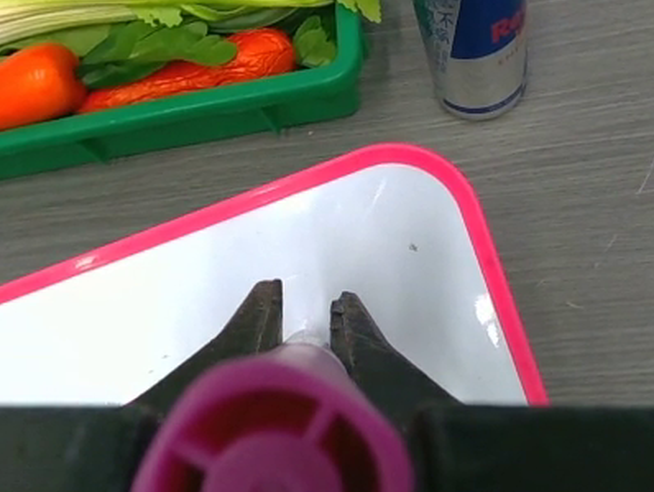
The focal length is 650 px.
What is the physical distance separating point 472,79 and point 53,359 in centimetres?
23.6

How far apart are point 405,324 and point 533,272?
17.9 centimetres

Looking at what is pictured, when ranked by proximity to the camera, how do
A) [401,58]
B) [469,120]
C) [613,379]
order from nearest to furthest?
[613,379]
[469,120]
[401,58]

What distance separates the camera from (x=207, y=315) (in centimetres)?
18.8

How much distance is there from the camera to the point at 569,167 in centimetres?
34.6

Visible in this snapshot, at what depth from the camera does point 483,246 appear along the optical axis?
0.564 feet

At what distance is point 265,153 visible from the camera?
402 mm

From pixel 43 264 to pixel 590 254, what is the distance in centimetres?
33.8

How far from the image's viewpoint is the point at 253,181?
398mm

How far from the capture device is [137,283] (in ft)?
0.64

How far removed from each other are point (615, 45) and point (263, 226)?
10.62 inches

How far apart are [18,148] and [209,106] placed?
129mm

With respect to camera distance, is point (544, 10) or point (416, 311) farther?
point (544, 10)

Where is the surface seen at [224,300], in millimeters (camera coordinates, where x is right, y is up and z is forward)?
(-30, -16, 188)

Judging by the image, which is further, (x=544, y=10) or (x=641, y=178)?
(x=544, y=10)

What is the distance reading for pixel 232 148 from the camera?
410 millimetres

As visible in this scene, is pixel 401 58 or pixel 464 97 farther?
pixel 401 58

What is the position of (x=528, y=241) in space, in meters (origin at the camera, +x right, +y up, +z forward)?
(0.106, 0.003, 0.340)

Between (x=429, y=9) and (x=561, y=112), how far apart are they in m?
0.12

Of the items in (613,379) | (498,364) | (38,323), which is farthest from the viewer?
(613,379)

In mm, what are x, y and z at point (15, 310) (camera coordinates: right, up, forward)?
(-98, -20, 200)

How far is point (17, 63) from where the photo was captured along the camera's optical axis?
368 millimetres

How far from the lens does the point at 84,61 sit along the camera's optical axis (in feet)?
1.21
